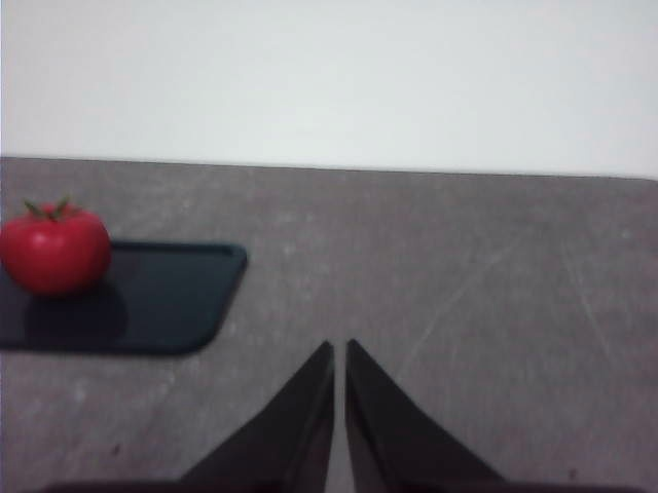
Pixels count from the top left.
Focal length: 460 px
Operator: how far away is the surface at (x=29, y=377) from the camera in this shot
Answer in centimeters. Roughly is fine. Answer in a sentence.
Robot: The surface at (x=29, y=377) lies at roughly 30 centimeters from the camera.
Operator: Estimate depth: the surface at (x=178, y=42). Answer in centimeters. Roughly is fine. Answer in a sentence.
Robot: Relative to the camera, the surface at (x=178, y=42) sits at a depth of 64 centimeters.
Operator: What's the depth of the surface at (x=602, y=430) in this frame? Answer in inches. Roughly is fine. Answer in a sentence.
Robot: From where the picture was taken, the surface at (x=602, y=430) is about 11 inches away.
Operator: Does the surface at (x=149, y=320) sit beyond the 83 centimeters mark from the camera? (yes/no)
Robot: no
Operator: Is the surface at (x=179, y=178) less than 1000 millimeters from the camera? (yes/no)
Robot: yes
